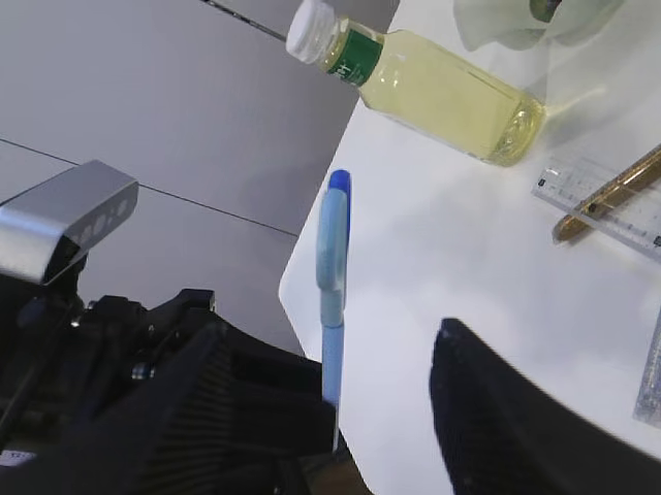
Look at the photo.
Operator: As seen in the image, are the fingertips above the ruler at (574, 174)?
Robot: no
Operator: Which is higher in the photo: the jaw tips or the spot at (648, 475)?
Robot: the jaw tips
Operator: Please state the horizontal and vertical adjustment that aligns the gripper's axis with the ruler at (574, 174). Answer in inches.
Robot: right 6.9in, down 1.6in
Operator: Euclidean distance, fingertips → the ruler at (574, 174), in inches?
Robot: 11.6in
